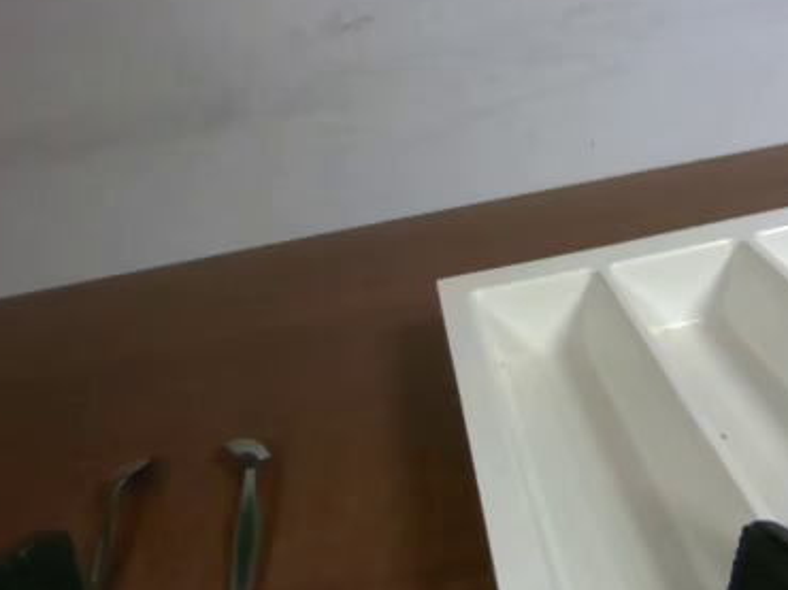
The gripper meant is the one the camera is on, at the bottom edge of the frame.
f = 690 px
left or right of the jaws: the slim metal utensil at (245, 448)
Left.
How far should I advance the hand so its fingertips are level with the slim metal utensil at (245, 448), in cm? Roughly is fine.
25 cm.
